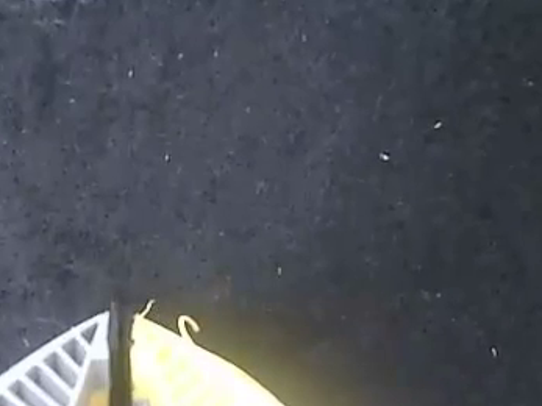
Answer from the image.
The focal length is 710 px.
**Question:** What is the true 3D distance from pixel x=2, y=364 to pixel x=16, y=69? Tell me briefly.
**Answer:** Close to 57 mm.

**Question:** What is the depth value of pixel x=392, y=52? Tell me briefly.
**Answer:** Depth: 144 mm.

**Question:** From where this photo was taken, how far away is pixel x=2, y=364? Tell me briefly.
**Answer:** About 127 mm.

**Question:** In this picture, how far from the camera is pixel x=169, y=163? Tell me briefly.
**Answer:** Somewhere near 136 mm.

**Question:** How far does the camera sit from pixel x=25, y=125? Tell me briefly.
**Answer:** Roughly 133 mm from the viewpoint.

